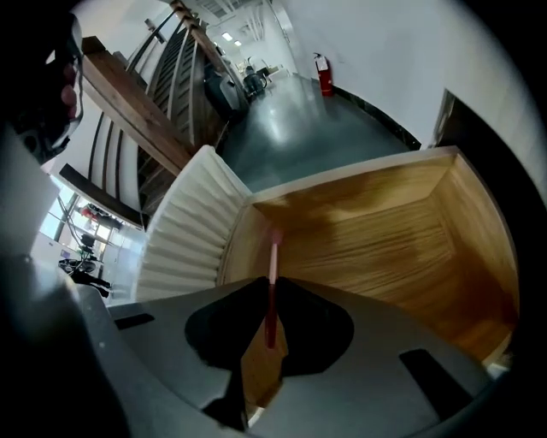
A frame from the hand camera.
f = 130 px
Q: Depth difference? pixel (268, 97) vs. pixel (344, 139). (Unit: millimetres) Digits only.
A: 1094
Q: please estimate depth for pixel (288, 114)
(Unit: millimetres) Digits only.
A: 1117
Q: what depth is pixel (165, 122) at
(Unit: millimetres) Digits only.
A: 470
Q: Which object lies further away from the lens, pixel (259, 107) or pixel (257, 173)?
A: pixel (259, 107)
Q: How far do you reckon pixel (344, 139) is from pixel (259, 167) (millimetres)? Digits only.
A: 586
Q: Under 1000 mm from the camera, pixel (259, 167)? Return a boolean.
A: true
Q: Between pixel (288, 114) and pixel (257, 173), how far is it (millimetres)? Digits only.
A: 857
